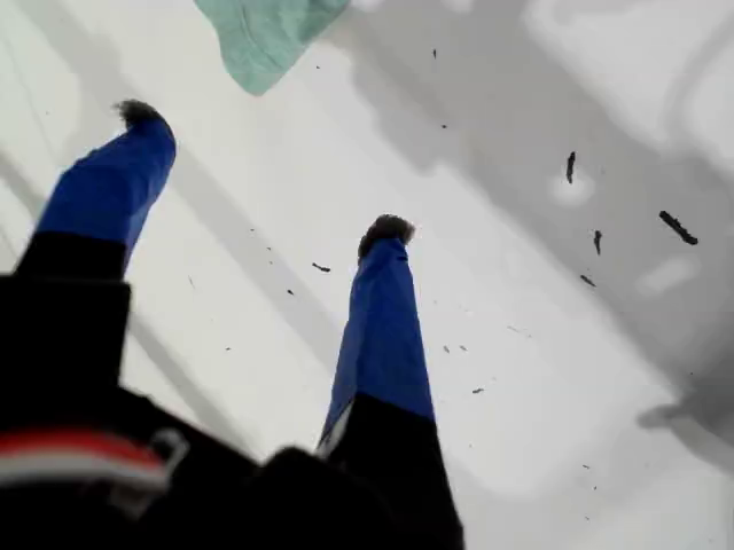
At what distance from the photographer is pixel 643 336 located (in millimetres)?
209

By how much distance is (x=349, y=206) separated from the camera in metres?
0.259

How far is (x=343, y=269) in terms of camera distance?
0.281 meters

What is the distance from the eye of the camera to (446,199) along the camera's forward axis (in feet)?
0.758

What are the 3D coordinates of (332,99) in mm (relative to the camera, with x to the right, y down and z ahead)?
(-13, -74, 235)

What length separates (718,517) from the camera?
0.231m

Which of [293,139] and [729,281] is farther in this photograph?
[293,139]

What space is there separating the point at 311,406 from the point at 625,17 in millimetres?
272

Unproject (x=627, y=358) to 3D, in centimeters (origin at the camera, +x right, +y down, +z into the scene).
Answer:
(10.1, 3.2, 21.7)

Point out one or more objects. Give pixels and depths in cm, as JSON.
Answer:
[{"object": "t-shirt", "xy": [266, 34], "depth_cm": 23.5}]

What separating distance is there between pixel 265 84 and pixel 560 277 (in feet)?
0.490

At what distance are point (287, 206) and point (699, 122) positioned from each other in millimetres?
177

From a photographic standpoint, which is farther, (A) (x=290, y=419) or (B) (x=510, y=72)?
(A) (x=290, y=419)

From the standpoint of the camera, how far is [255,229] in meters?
0.300

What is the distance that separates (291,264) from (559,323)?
0.458 ft

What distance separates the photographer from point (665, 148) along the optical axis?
17.8 cm

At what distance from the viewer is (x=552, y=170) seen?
20.3cm

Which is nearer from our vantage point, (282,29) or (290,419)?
(282,29)
